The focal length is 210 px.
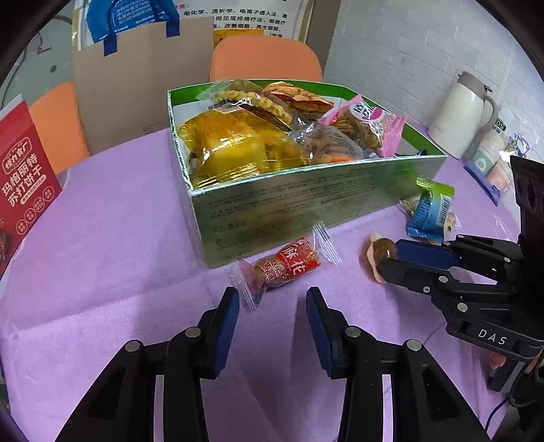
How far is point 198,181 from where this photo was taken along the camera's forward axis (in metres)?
0.102

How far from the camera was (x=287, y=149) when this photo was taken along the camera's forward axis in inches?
4.69

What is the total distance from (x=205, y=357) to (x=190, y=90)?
26.6 centimetres

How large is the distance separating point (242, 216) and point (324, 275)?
74mm

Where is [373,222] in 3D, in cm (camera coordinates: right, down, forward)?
(9.3, -1.5, 18.1)

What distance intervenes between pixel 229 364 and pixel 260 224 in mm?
84

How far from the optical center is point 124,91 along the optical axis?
0.350m

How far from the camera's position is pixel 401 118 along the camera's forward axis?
6.86 inches

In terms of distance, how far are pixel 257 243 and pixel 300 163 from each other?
0.057m

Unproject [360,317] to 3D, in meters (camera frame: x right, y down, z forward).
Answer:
(0.060, 0.054, 0.128)

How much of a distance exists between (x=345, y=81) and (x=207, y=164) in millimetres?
959

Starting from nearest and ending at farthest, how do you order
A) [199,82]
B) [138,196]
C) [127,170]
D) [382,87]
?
[138,196]
[127,170]
[199,82]
[382,87]

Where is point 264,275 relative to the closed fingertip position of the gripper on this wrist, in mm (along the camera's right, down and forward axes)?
(-5, -13, -9)

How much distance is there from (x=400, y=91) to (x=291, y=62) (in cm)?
40.7

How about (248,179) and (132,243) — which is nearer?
(248,179)

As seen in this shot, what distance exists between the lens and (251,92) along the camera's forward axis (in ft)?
0.527

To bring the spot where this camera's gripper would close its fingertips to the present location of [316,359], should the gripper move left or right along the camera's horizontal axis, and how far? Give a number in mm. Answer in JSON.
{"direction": "right", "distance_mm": 26}

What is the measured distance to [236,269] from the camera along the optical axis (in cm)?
13.2

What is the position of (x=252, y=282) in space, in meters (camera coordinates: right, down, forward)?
(-0.013, 0.026, 0.121)

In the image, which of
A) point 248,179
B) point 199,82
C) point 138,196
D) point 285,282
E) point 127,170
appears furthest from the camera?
point 199,82

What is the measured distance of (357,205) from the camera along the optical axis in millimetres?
158

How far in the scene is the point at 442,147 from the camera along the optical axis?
387mm

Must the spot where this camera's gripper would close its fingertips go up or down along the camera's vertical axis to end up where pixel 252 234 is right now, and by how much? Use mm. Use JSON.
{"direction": "up", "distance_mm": 38}

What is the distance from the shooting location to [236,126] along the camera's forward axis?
112mm

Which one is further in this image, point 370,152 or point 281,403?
point 370,152

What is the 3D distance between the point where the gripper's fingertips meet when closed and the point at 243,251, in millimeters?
33
